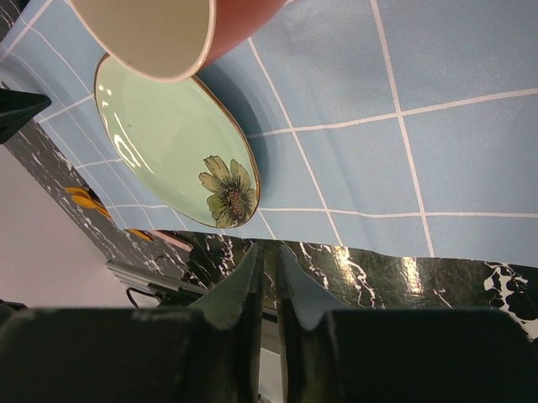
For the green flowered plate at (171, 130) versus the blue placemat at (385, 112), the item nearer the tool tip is the blue placemat.
